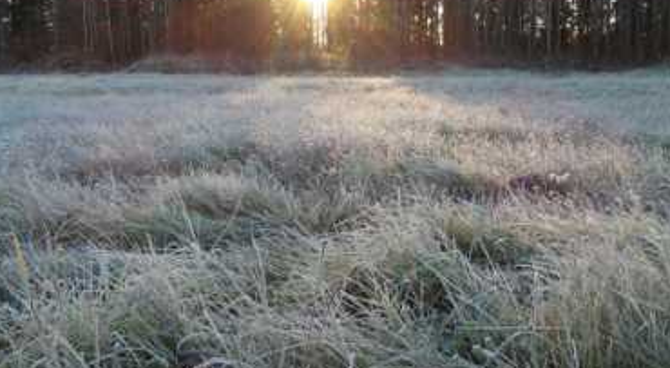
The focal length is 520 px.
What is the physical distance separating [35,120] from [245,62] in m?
21.2

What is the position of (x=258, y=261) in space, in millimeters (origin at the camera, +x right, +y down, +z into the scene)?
(-266, 260, 1752)

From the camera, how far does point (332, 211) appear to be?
2.49m

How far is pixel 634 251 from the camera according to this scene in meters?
1.64

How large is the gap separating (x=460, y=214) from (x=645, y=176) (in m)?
1.52

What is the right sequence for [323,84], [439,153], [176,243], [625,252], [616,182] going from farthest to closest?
[323,84] → [439,153] → [616,182] → [176,243] → [625,252]

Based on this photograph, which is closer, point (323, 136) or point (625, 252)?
point (625, 252)

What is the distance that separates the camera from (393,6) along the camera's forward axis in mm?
31337

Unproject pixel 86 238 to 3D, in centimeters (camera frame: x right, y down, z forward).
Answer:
(-107, 23, 214)

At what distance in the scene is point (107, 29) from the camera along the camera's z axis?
31.8 m

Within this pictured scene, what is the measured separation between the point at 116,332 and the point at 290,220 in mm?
1230

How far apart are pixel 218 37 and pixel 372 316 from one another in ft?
105

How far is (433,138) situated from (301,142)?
1.21 metres

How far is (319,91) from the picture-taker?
12.2 m

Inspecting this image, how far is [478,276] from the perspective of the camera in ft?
5.19

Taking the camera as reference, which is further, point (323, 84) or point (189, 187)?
point (323, 84)

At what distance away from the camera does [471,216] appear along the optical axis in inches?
87.3

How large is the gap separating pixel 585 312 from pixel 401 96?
30.1 ft

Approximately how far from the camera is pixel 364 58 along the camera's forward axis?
28.4 m

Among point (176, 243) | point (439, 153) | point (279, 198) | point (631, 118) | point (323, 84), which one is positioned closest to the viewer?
point (176, 243)

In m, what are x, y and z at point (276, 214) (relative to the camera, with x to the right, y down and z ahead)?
(-0.29, 0.14, 2.45)

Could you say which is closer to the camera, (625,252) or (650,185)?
(625,252)

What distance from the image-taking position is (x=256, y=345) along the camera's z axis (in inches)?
47.9
